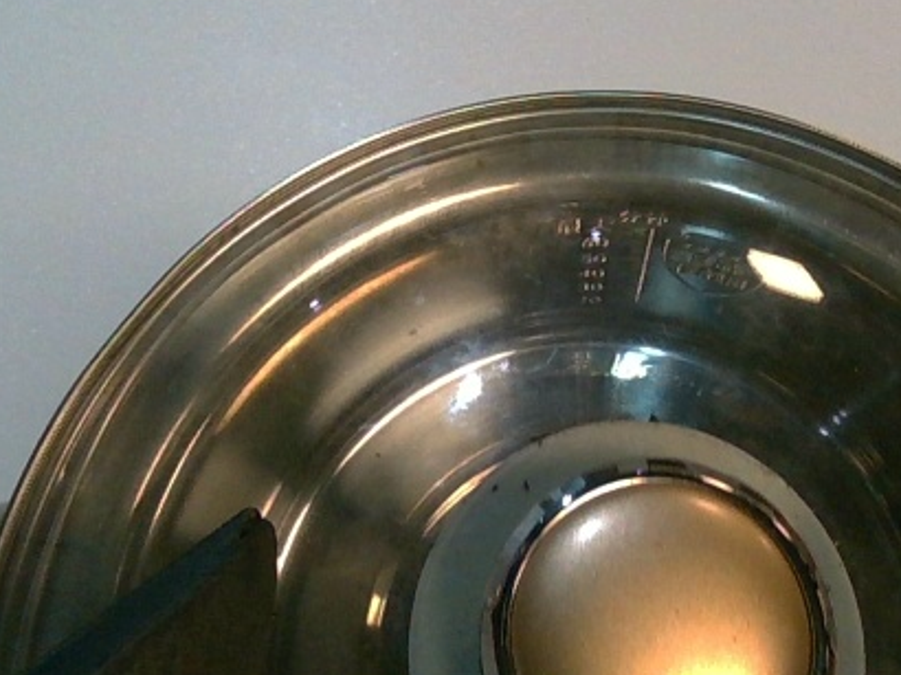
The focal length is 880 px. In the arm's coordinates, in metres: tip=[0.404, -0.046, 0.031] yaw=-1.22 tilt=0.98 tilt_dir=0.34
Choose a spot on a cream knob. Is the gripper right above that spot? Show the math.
Cream knob: at (660, 643)
Where the gripper would land: (621, 568)
Offset right in the image ≈ 0.004 m
Offset up in the image ≈ -0.009 m
Image right, in the arm's axes = (cos(yaw), sin(yaw)) = (cos(-1.22), sin(-1.22)) = (0.344, -0.939)
Image up, in the arm's axes = (-sin(yaw), cos(yaw)) = (0.939, 0.344)
Move = offset right × image right + offset up × image up = 0.004 × (0.344, -0.939) + (-0.009) × (0.939, 0.344) = (-0.007, -0.007) m
New position = tip + move = (0.404, -0.046) + (-0.007, -0.007) = (0.397, -0.053) m
Length of the move = √((-0.007)² + (-0.007)²) = 0.010 m
Lined up (within 0.02 m)? 0.010 < 0.02, so yes
